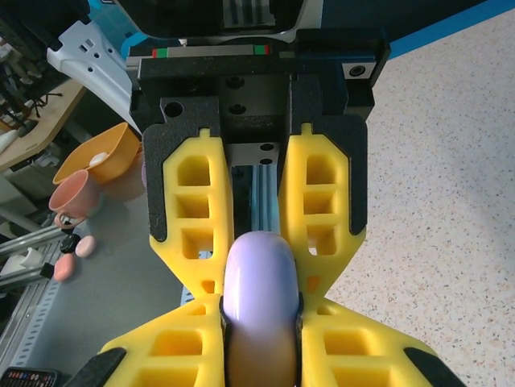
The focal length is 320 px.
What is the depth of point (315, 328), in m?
0.069
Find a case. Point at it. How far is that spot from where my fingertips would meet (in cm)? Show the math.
Where the fingertips would meet: pixel (263, 314), depth: about 9.3 cm
Case: pixel (259, 290), depth: about 7.8 cm
Forward = object depth - fingertip depth = 7.8 - 9.3 = -1.5 cm
Right of the fingertips: about -0.1 cm
Down from the fingertips: about -1.2 cm
Distance = sqrt(forward^2 + right^2 + down^2) = sqrt((-1.5)^2 + (-0.1)^2 + (-1.2)^2) = 1.9 cm
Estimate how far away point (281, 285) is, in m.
0.079
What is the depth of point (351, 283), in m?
0.384
